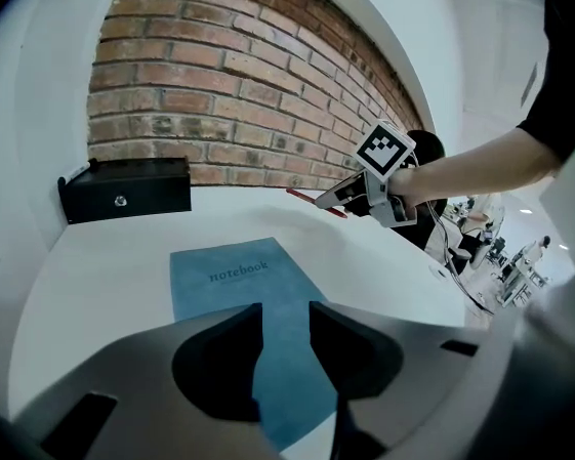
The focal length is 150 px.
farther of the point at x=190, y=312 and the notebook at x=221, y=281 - the notebook at x=221, y=281
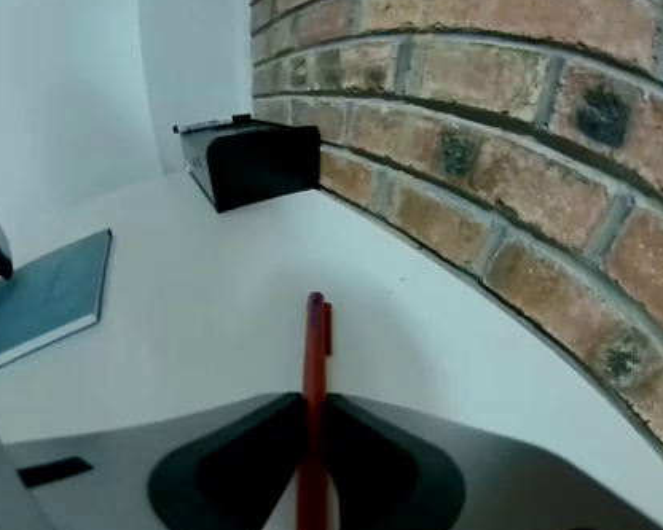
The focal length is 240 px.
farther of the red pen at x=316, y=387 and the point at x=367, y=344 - the point at x=367, y=344
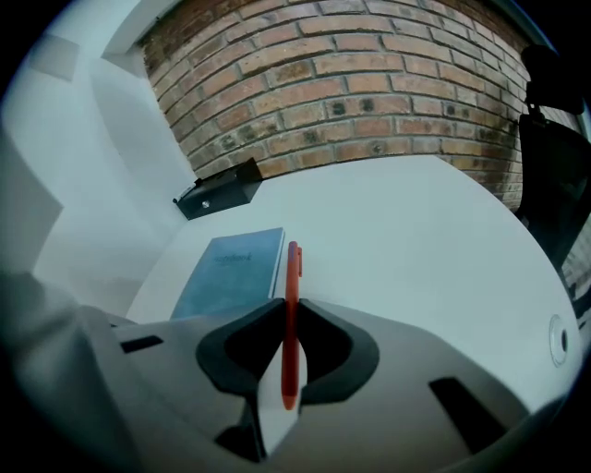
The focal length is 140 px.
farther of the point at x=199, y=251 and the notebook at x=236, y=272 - the point at x=199, y=251
